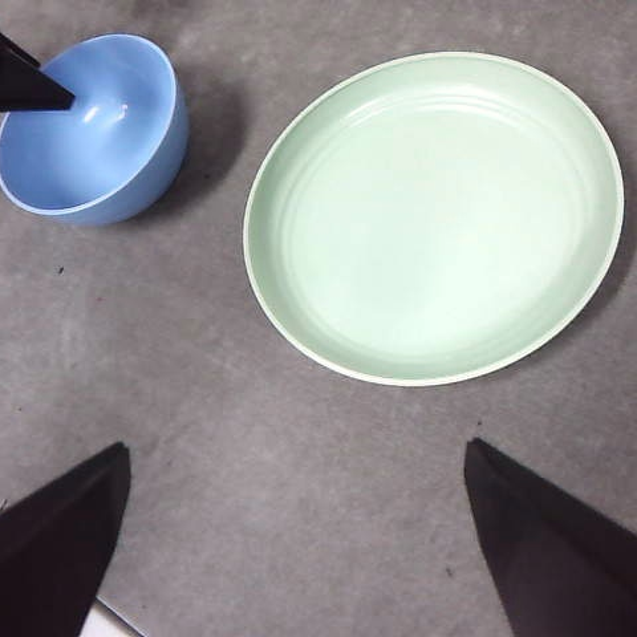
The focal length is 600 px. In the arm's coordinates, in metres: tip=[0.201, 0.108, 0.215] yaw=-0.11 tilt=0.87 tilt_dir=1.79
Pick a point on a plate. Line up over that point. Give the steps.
Plate: pixel (433, 214)
Spot straight below the gripper: (439, 539)
Gap right in the picture ≈ 0.015 m
Gap up in the picture ≈ 0.174 m
Picture right, in the arm's axes = (cos(yaw), sin(yaw)) = (cos(-0.11), sin(-0.11)) = (0.994, -0.110)
Picture up, in the arm's axes = (-sin(yaw), cos(yaw)) = (0.110, 0.994)
Move = gap right × picture right + gap up × picture up = 0.015 × (0.994, -0.110) + 0.174 × (0.110, 0.994) = (0.034, 0.171) m
New position = tip + move = (0.201, 0.108) + (0.034, 0.171) = (0.235, 0.279) m
Distance to move = √(0.034² + 0.171²) = 0.174 m
Lined up before the move (within 0.02 m)? 0.174 ≥ 0.02, so no
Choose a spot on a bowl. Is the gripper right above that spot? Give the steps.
Bowl: pixel (94, 126)
Spot straight below the gripper: (439, 539)
Gap right in the picture ≈ -0.214 m
Gap up in the picture ≈ 0.282 m
Picture right, in the arm's axes = (cos(yaw), sin(yaw)) = (cos(-0.11), sin(-0.11)) = (0.994, -0.110)
Picture up, in the arm's axes = (-sin(yaw), cos(yaw)) = (0.110, 0.994)
Move = gap right × picture right + gap up × picture up = -0.214 × (0.994, -0.110) + 0.282 × (0.110, 0.994) = (-0.182, 0.304) m
New position = tip + move = (0.201, 0.108) + (-0.182, 0.304) = (0.019, 0.412) m
Distance to move = √((-0.182)² + 0.304²) = 0.354 m
Lined up (within 0.02 m)? 0.354 ≥ 0.02, so no
